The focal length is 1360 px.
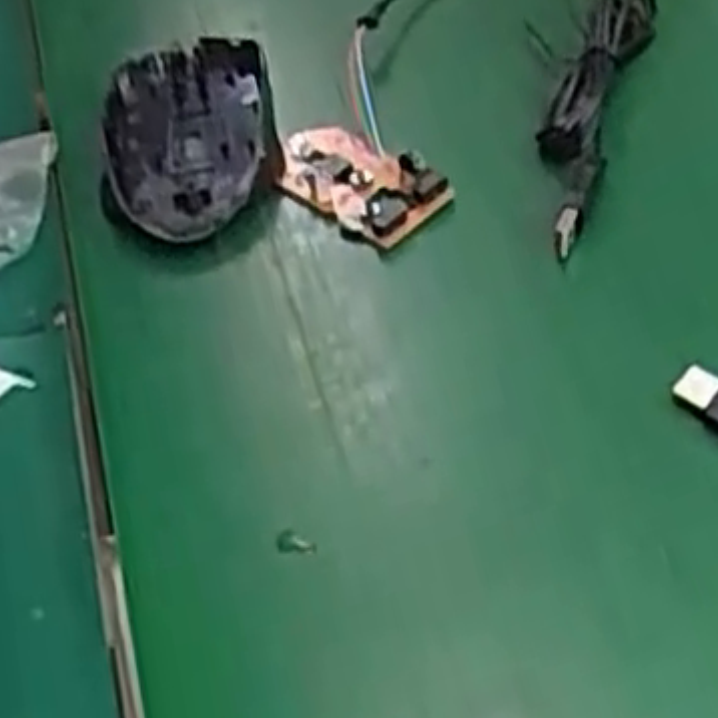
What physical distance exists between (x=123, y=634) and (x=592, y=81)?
254 millimetres

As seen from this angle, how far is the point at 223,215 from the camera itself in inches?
19.29

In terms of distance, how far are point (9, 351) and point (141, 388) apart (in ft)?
0.156

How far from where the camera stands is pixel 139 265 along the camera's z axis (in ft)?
1.576

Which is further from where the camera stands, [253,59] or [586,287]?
[253,59]

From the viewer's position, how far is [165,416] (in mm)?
430

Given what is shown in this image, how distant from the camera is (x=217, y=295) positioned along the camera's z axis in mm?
458

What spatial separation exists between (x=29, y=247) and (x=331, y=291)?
104 mm

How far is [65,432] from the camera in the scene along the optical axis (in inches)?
17.08

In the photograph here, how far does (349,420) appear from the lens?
42.3cm

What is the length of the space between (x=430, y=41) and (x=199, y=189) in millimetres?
133

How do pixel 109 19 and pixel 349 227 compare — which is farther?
pixel 109 19

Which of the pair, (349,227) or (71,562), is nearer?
(71,562)

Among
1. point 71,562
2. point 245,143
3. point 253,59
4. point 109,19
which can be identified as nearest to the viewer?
point 71,562

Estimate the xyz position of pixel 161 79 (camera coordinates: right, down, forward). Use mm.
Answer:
(-78, -111, 543)

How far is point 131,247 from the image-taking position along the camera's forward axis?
1.604 ft

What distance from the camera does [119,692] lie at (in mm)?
372

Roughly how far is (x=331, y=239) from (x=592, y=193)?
0.306 feet

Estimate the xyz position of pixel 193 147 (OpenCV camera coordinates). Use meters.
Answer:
(-0.062, -0.080, 0.516)

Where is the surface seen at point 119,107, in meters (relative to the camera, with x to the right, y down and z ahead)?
(-0.092, -0.097, 0.531)

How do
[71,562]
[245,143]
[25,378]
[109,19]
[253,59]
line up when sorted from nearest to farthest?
[71,562], [25,378], [245,143], [253,59], [109,19]

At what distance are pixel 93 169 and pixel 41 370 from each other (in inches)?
4.01

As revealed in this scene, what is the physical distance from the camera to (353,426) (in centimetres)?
42.2
